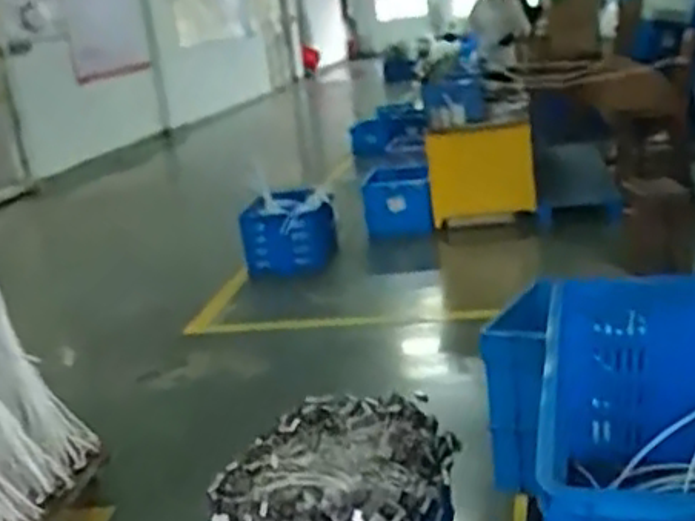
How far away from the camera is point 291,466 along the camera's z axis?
6.256 ft

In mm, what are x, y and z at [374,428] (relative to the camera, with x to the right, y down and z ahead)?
(63, 388, 2046)

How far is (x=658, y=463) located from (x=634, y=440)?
61 mm

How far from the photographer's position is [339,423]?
2.089 meters

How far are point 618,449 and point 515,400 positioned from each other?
0.694 ft

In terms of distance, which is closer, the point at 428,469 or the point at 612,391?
the point at 612,391

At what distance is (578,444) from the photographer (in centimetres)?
166.3

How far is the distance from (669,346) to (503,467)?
404mm

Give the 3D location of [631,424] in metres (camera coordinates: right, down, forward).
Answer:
(0.522, 0.303, 1.607)

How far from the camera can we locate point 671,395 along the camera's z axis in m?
1.574

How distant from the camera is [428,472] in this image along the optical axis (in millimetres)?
1976

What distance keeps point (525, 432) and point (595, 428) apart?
140 millimetres

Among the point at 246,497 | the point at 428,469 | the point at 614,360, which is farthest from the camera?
the point at 428,469

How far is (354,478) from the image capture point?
1787 millimetres

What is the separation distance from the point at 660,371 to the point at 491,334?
1.134ft

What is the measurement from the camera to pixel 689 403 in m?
1.560

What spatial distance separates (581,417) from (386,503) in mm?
406

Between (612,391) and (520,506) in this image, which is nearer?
(612,391)

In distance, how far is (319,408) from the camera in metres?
2.157

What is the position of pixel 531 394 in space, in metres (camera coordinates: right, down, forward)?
(0.333, 0.243, 1.592)

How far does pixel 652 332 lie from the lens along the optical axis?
5.028 ft

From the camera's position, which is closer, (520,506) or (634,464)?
(634,464)

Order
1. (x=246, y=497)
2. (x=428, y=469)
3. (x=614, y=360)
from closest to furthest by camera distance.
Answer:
1. (x=614, y=360)
2. (x=246, y=497)
3. (x=428, y=469)
